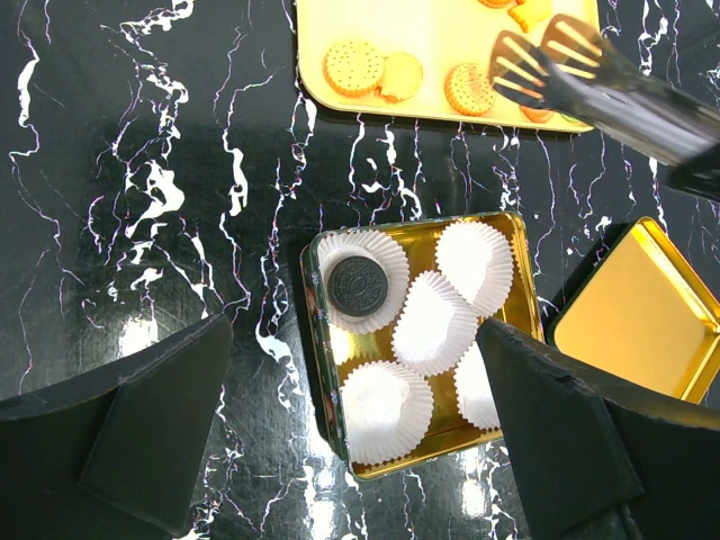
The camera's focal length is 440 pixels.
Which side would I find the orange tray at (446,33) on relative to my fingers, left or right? Right, that's it.
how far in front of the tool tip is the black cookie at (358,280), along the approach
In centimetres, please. 12.9cm or so.
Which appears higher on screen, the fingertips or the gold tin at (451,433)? In the shot, the fingertips appear higher than the gold tin at (451,433).
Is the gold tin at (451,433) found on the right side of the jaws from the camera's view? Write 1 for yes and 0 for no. 1
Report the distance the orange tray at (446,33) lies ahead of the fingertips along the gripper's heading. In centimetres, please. About 34.2cm, forward only.
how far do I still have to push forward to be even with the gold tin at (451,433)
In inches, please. I'd say 1.6in.
